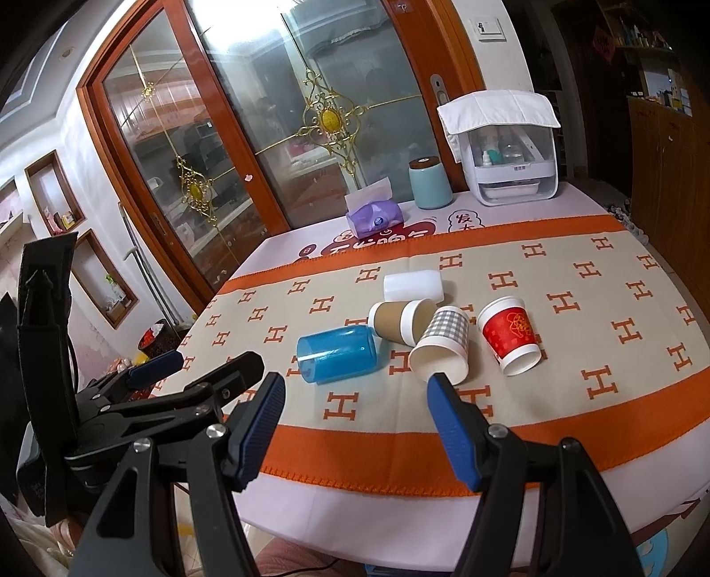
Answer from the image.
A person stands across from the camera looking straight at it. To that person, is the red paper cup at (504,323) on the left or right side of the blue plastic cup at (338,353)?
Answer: Left
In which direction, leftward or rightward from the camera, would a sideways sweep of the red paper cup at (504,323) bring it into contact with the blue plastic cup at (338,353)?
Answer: Leftward
